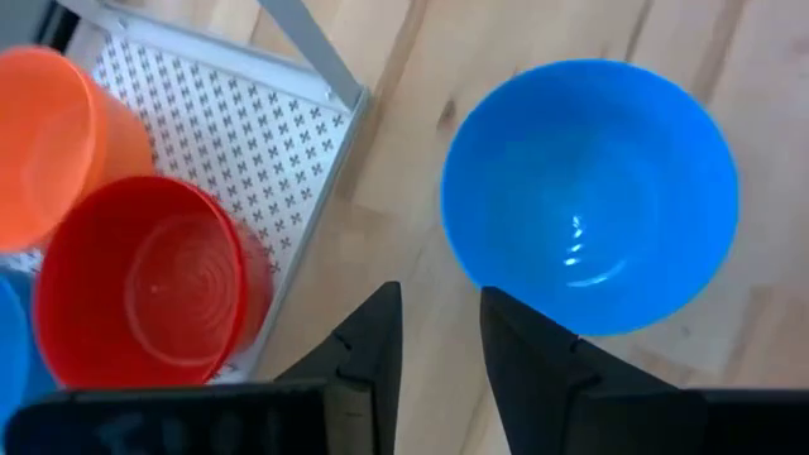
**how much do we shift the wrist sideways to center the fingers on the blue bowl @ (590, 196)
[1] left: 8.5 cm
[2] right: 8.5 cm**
[2] right: 8.5 cm

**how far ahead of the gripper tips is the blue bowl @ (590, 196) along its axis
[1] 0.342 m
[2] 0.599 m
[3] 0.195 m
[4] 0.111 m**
[4] 0.111 m

